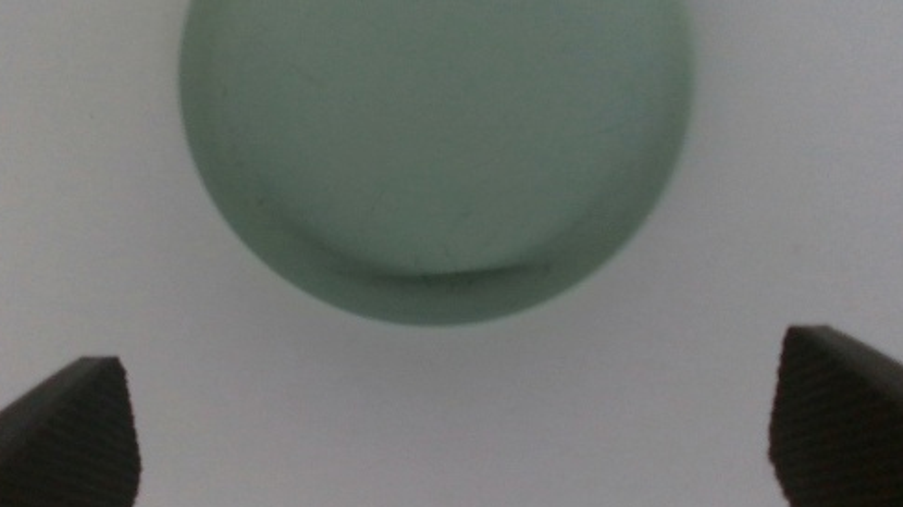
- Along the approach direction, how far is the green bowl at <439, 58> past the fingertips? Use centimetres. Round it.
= 22
